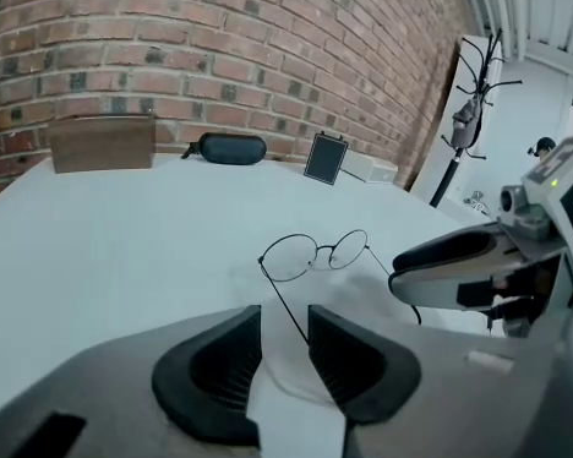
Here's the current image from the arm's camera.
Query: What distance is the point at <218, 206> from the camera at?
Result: 10.2 inches
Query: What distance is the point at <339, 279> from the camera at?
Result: 8.0 inches
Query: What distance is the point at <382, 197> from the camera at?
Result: 20.9 inches
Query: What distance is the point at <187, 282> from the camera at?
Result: 5.9 inches
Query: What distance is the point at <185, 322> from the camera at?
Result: 5.2 inches
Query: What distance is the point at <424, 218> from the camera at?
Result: 19.4 inches
